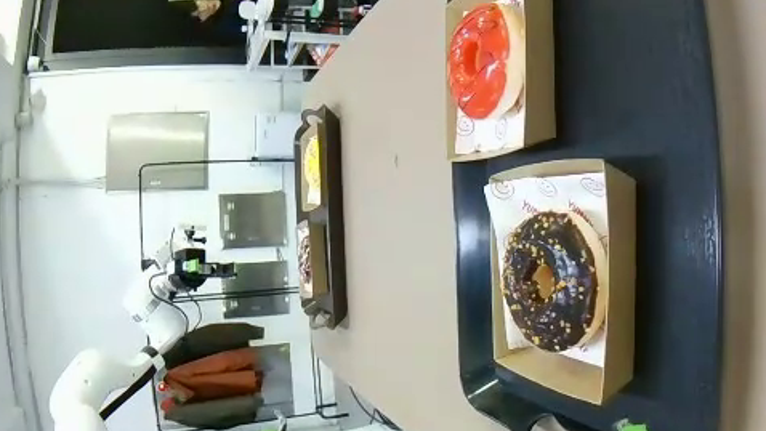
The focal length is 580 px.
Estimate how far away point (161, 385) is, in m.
3.90
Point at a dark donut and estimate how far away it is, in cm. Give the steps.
Location: (550, 241)
Endpoints: (549, 212), (549, 350)
Size in the image = 350 - 212 = 138 px
Physical size ≈ 9.3 cm
Distance = focal length · physical size / size in the image = 580 · 9.3 / 138 = 39.1 cm
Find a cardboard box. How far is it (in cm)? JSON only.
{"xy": [585, 382], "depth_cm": 36.8}
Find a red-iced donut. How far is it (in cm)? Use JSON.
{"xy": [486, 50], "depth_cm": 42.4}
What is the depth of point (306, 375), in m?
4.63
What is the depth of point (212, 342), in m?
4.21
